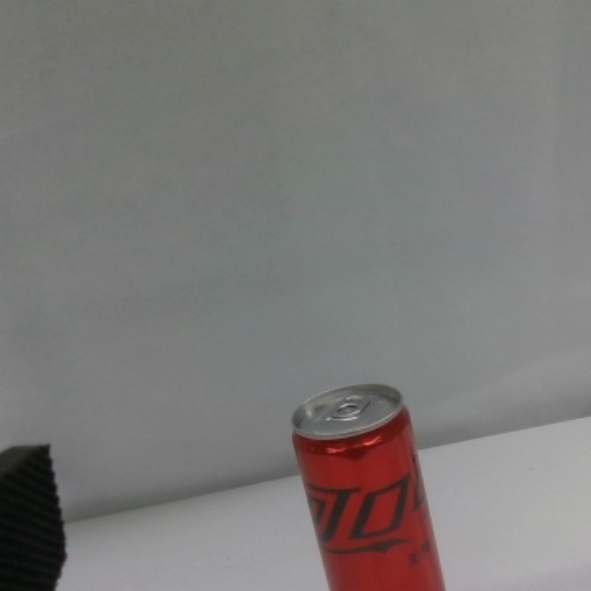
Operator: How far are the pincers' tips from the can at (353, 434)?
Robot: 0.184 m.
